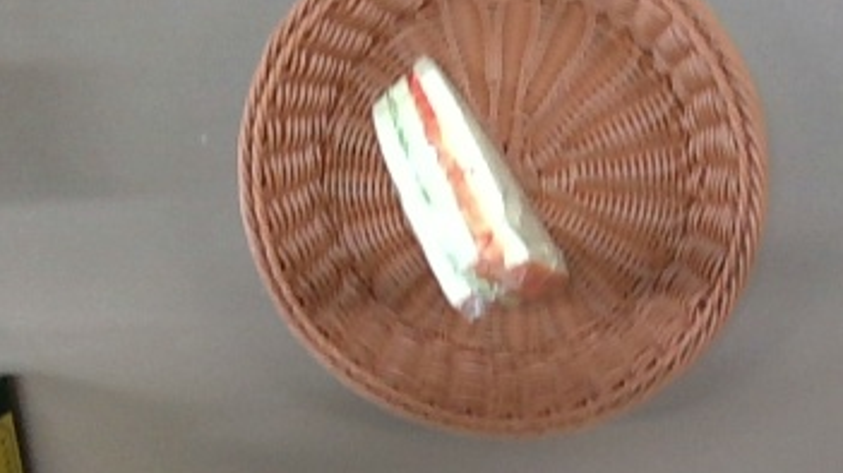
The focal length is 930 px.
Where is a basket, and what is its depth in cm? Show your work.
Position in the image: (666, 289)
Opposite edges: (238, 171), (767, 171)
Size in the image = 767 - 238 = 529 px
Physical size ~ 29.2 cm
Depth = focal length * physical size / size in the image = 930 * 29.2 / 529 = 51.3 cm
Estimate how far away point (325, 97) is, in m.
0.54
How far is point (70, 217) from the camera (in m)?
0.58
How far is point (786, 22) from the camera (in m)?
0.55
